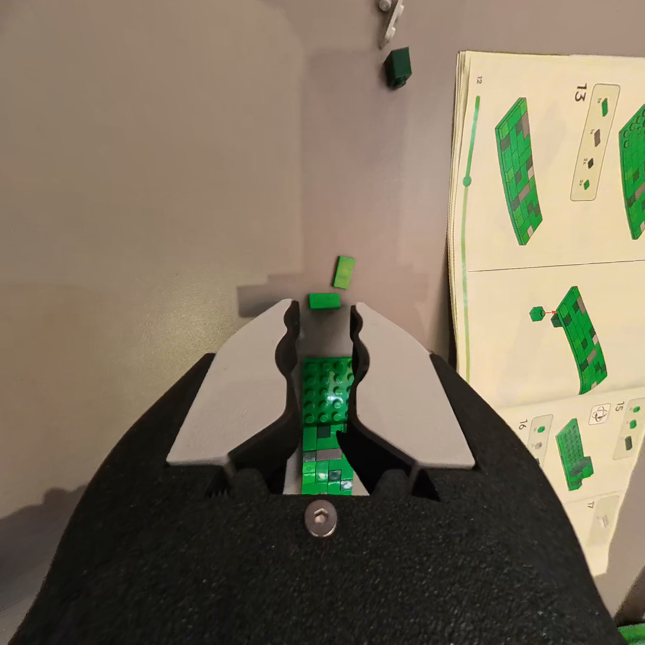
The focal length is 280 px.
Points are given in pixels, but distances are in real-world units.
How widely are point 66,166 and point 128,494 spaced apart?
0.431ft

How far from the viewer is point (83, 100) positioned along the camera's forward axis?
0.362ft

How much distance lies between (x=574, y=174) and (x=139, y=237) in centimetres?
22.5

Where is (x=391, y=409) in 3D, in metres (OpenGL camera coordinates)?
(0.019, -0.023, -0.074)

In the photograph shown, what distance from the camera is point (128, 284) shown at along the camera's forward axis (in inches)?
5.10

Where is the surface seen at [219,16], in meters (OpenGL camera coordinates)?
(-0.040, 0.120, -0.111)

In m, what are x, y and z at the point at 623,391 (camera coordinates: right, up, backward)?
(0.219, -0.050, -0.201)

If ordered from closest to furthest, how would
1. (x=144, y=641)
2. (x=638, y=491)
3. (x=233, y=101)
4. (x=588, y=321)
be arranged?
(x=144, y=641), (x=233, y=101), (x=588, y=321), (x=638, y=491)

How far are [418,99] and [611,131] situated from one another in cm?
11.1

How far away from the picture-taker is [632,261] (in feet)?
0.549

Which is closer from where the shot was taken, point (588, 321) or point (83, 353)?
point (83, 353)

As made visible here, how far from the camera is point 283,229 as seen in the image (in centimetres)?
13.5

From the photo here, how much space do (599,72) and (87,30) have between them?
0.229 metres

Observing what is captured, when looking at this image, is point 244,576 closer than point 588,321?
Yes

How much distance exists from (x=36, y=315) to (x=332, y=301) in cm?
13.6

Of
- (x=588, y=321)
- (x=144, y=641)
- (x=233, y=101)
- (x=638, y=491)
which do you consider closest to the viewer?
(x=144, y=641)

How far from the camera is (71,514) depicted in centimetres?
15.4

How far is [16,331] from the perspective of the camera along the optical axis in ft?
0.415

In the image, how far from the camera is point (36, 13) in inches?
4.01

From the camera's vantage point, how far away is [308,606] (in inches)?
1.55

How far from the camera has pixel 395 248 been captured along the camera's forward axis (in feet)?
0.482

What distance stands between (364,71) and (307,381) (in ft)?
0.486
